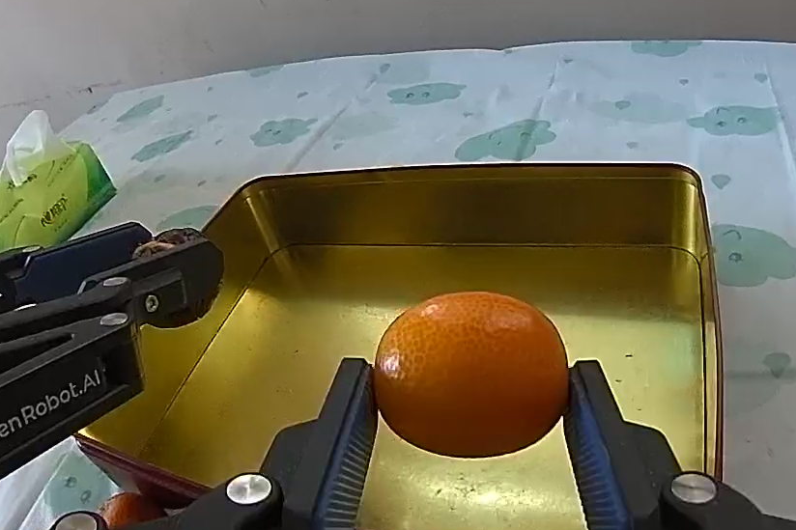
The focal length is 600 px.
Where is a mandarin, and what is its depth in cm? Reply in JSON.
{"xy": [469, 369], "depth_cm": 11.3}
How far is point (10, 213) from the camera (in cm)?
37.8
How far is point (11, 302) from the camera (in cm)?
15.6
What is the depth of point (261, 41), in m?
0.776
